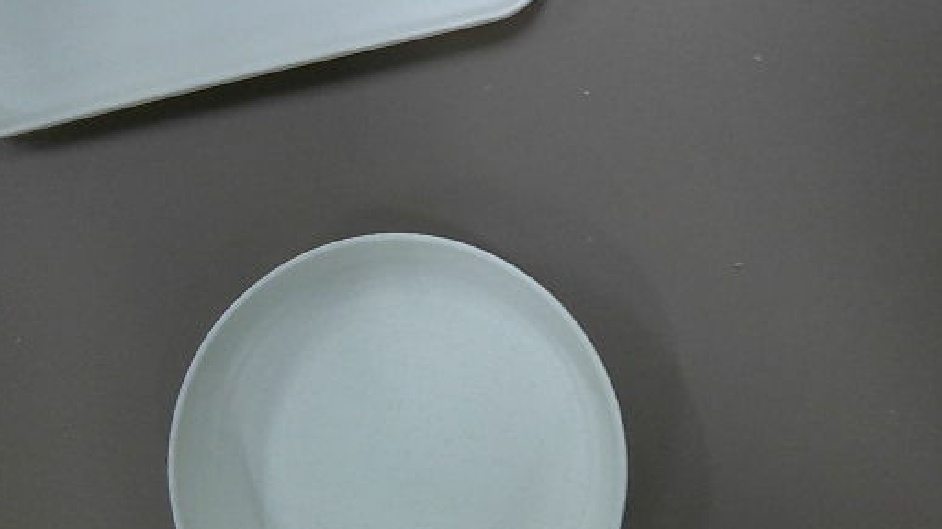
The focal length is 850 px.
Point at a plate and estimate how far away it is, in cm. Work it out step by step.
Pixel: (397, 467)
Edges: (169, 461), (625, 461)
Apparent size = 625 - 169 = 456 px
Real size ~ 19.7 cm
Depth = focal length * real size / apparent size = 850 * 19.7 / 456 = 36.7 cm
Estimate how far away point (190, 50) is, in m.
0.402
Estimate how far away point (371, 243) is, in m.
0.370
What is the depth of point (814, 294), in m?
0.377
